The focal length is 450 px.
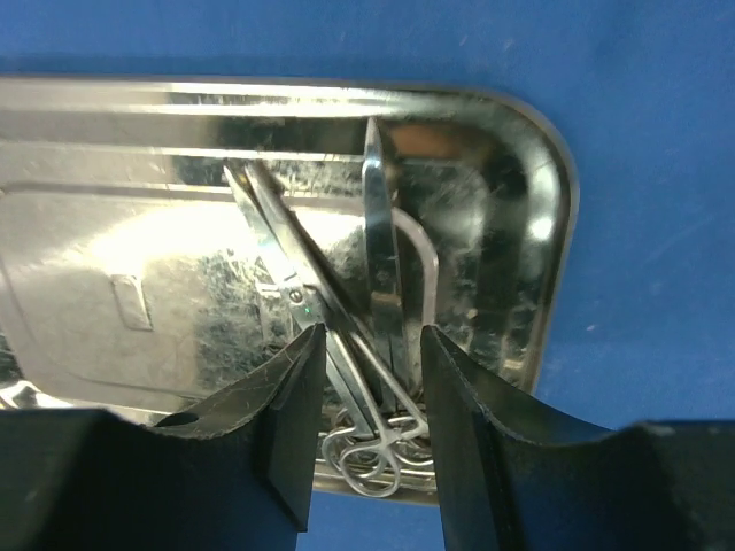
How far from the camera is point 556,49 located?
0.12 m

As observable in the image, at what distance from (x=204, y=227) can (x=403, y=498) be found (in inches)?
5.49

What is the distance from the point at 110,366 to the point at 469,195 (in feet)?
0.55

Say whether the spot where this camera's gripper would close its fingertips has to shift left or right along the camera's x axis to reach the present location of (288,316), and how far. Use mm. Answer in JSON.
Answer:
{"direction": "left", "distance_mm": 31}

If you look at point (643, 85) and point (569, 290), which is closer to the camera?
point (643, 85)

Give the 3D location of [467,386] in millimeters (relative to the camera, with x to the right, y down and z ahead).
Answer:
(18, 21, 92)

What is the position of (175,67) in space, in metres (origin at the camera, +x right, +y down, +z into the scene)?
(-0.059, -0.063, 0.130)

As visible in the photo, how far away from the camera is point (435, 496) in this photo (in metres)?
0.19

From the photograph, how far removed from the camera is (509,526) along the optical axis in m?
0.06

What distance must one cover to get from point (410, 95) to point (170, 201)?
86mm

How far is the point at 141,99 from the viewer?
13.3 cm

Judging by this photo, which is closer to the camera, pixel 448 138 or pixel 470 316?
pixel 448 138

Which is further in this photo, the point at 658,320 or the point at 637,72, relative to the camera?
the point at 658,320

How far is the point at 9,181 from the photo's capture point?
0.515 feet

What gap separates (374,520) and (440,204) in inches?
6.31

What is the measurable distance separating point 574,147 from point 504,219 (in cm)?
2.7

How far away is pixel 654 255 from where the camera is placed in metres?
0.14

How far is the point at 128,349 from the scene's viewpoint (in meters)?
0.19

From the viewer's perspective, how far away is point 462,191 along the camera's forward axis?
0.440ft

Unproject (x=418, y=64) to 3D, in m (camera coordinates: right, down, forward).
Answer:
(0.011, -0.058, 0.120)

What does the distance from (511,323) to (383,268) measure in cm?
4.7

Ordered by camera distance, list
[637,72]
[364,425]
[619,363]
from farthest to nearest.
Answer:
[364,425]
[619,363]
[637,72]

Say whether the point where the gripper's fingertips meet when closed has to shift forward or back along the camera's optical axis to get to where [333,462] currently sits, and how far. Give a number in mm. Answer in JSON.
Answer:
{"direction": "forward", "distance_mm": 45}

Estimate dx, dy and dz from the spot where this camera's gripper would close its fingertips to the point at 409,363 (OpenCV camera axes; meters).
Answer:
(0.013, 0.012, 0.017)

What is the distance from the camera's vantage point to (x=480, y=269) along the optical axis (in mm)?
145

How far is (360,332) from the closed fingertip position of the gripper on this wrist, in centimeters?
1.3

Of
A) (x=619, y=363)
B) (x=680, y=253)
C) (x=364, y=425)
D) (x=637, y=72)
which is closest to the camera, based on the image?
(x=637, y=72)
